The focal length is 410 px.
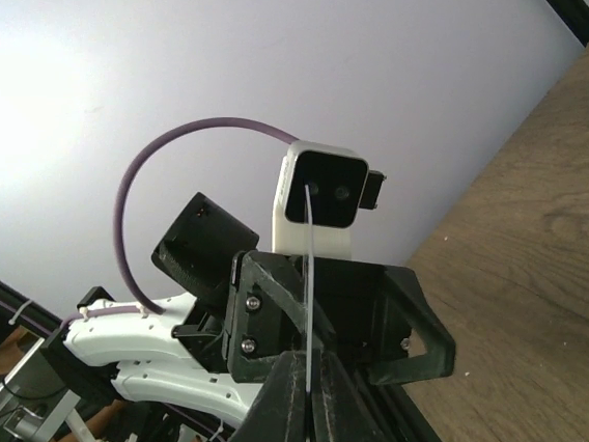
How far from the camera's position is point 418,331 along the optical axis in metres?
0.174

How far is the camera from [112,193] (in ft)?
2.229

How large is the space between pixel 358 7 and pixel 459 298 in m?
0.500

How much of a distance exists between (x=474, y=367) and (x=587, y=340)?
117 mm

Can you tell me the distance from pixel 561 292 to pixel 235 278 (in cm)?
36.1

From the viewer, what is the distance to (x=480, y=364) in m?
0.430

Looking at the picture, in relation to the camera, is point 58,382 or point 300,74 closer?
point 300,74

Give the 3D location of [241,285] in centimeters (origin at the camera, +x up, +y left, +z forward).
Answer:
(-3.3, 2.7, 20.7)

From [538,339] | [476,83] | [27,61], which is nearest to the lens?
[538,339]

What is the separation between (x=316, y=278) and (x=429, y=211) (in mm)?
605

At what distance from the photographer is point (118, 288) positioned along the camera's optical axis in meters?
0.707

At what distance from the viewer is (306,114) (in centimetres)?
70.1

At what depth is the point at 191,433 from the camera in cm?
99.3

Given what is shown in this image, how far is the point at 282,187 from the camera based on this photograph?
0.736 ft

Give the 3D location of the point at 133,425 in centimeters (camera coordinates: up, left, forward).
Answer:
(-69.6, 54.7, 135.8)

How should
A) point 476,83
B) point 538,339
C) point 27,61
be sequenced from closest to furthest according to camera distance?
point 538,339 < point 27,61 < point 476,83

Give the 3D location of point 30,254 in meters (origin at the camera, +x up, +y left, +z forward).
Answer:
(-0.057, 0.445, 0.683)

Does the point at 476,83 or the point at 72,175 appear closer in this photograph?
the point at 72,175

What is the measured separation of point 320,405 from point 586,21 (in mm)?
933

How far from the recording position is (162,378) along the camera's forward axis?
44.4cm

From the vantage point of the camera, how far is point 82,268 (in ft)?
2.285

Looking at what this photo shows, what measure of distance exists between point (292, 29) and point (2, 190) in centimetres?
53.9

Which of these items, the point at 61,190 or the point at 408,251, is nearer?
the point at 61,190
